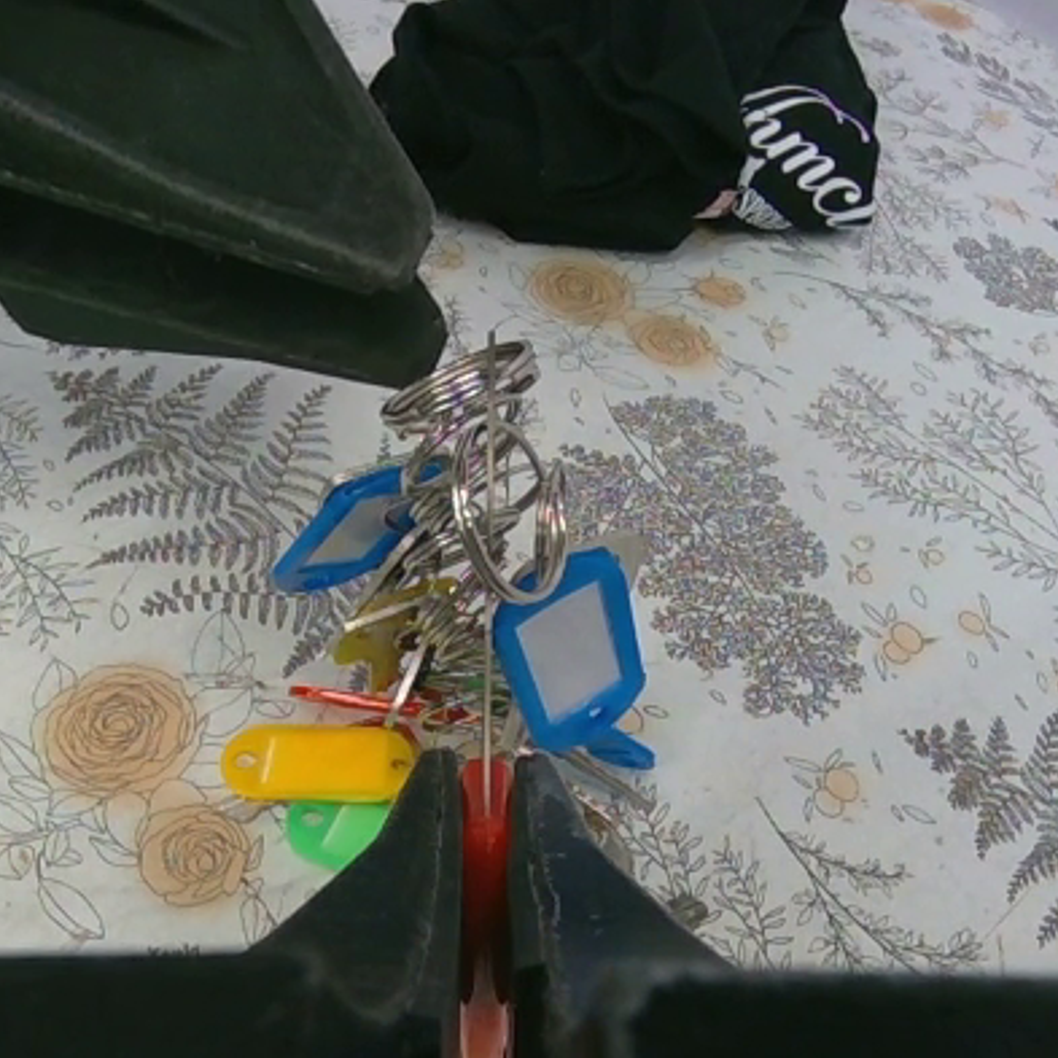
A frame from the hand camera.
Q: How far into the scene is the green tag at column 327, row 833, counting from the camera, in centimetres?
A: The camera is 26 cm from the green tag at column 327, row 833.
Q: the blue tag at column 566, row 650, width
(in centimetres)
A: About 2 cm.
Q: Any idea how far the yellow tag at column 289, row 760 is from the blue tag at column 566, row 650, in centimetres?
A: About 11 cm, straight-line.
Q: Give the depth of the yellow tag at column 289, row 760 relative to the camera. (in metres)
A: Somewhere near 0.26 m.
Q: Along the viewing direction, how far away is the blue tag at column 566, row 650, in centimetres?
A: 17 cm.
